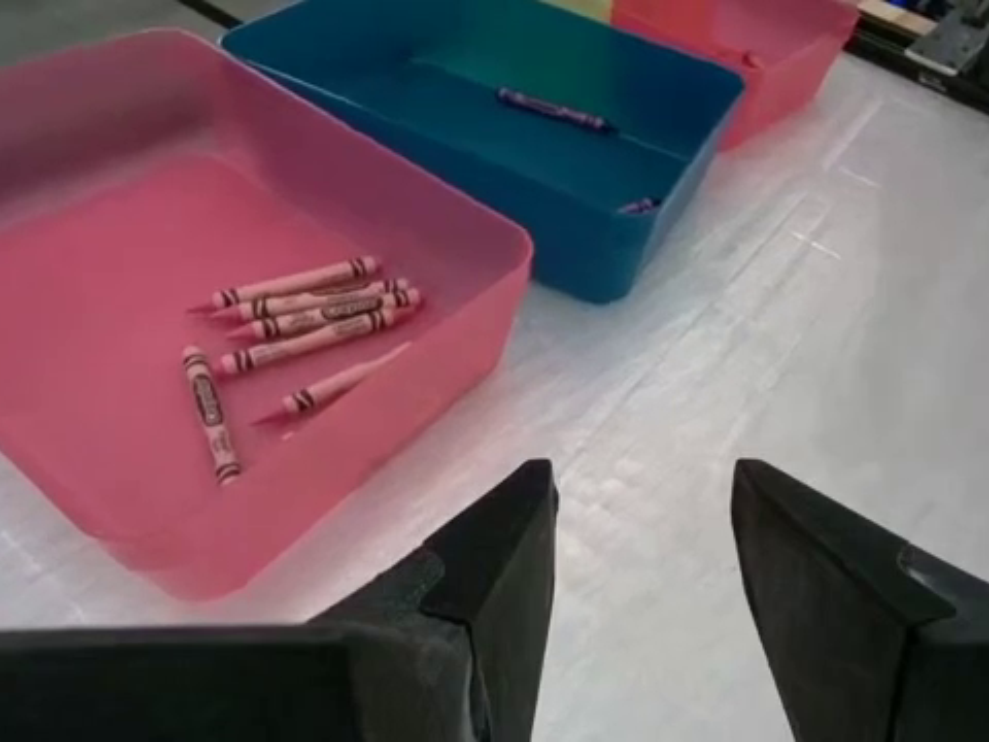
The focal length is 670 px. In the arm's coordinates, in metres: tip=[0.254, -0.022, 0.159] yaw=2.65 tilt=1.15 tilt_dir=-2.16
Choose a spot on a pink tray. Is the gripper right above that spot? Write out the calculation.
Pink tray: pixel (42, 246)
Where the gripper would land: below the image
Gap right in the image ~ -0.247 m
Gap up in the image ~ 0.207 m
Image right, in the arm's axes = (cos(yaw), sin(yaw)) = (cos(2.65), sin(2.65)) = (-0.882, 0.472)
Image up, in the arm's axes = (-sin(yaw), cos(yaw)) = (-0.472, -0.882)
Move = gap right * image right + gap up * image up = -0.247 * (-0.882, 0.472) + 0.207 * (-0.472, -0.882) = (0.120, -0.299) m
Goal = tip + move = (0.254, -0.022) + (0.120, -0.299) = (0.374, -0.321) m
Distance to move = sqrt(0.120**2 + (-0.299)**2) = 0.322 m
Lined up (within 0.02 m)? 0.322 >= 0.02, so no
